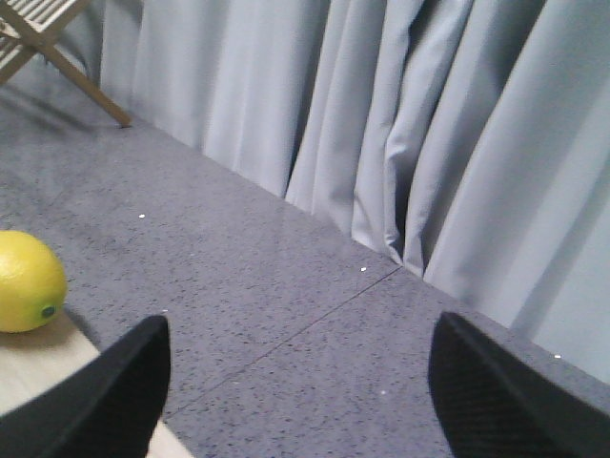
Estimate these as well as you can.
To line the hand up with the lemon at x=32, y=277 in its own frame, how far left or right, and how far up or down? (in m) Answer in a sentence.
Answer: The sideways and vertical offset from the gripper's axis to the lemon at x=32, y=277 is 0.179 m to the left and 0.074 m down.
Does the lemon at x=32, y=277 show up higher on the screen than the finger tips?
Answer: Yes.
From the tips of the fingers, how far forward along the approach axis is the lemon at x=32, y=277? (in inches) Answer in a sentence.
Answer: Only counting the approach direction, the lemon at x=32, y=277 is forward of the fingertip plane by 7.1 in.
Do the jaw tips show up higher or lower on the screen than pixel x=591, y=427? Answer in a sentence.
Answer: The jaw tips are higher in the photo.
